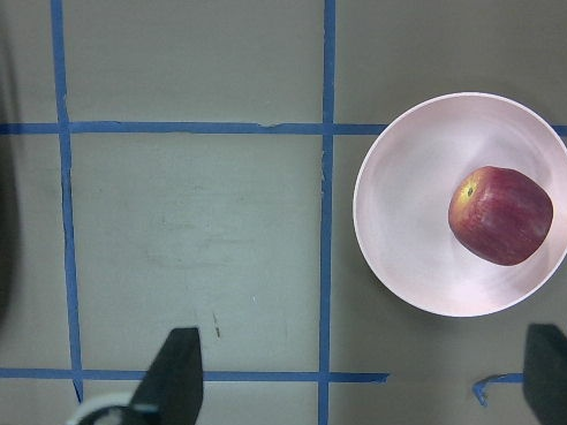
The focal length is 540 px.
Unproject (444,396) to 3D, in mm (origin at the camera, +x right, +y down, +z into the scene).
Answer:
(156, 179, 515)

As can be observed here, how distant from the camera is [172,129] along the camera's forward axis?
495mm

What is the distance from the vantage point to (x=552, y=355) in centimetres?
12.4

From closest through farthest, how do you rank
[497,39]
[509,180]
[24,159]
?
[509,180], [497,39], [24,159]

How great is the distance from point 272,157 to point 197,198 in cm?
7.9

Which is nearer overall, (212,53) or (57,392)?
(212,53)

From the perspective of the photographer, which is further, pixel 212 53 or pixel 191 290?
pixel 191 290

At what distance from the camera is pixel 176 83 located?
48.9 cm

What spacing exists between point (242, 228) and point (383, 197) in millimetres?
133

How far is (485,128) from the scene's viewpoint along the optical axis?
46.7cm

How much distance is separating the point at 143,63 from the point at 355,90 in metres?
0.190

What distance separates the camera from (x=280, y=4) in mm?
472

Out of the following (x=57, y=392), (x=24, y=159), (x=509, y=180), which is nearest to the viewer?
(x=509, y=180)

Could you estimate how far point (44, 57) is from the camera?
0.493 meters

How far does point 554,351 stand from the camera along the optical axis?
123mm

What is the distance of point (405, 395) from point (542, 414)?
1.354ft

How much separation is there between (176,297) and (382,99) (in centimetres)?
26.5

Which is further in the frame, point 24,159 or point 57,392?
point 57,392

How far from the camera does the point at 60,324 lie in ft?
1.739

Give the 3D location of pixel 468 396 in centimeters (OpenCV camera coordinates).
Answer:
(18.0, 18.0, 51.3)

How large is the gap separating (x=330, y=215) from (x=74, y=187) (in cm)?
23.6

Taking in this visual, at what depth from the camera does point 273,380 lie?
52.5 centimetres

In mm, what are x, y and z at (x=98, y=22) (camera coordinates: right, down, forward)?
(-162, -167, 486)
